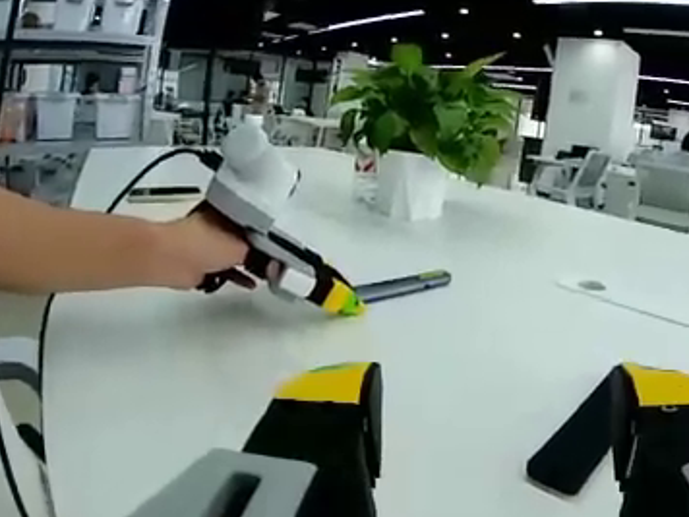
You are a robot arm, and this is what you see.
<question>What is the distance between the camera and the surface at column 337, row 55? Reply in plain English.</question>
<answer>Relative to the camera, the surface at column 337, row 55 sits at a depth of 5.109 m.</answer>
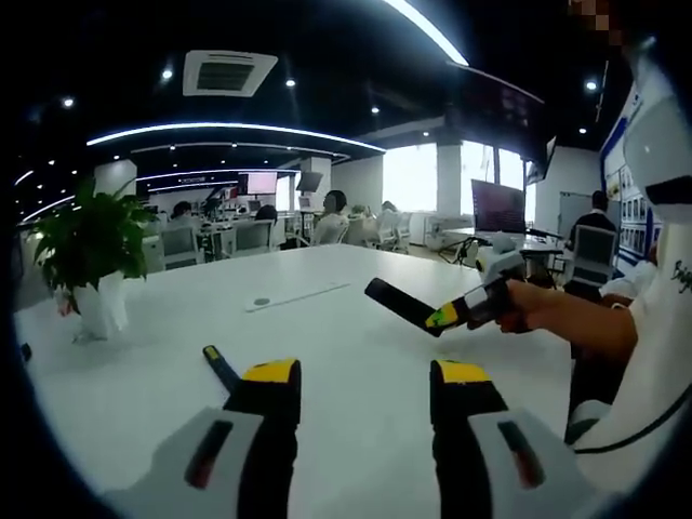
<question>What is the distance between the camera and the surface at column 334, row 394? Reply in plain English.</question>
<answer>Relative to the camera, the surface at column 334, row 394 sits at a depth of 0.239 m.</answer>
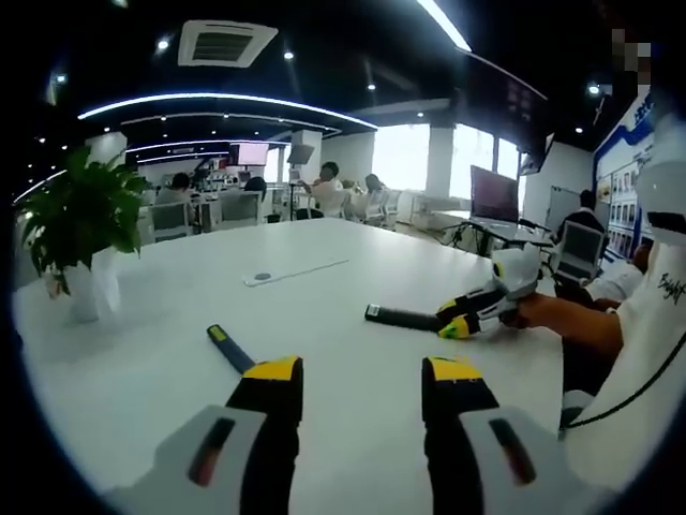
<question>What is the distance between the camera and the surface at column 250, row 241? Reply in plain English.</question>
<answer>Relative to the camera, the surface at column 250, row 241 sits at a depth of 0.733 m.</answer>
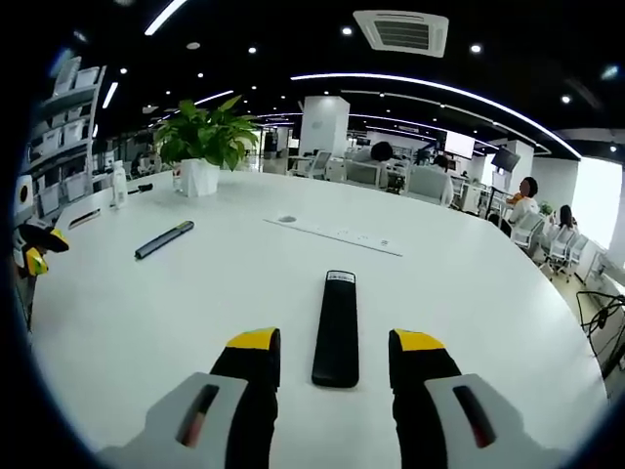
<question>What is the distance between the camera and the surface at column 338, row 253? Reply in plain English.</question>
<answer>Relative to the camera, the surface at column 338, row 253 sits at a depth of 0.332 m.</answer>
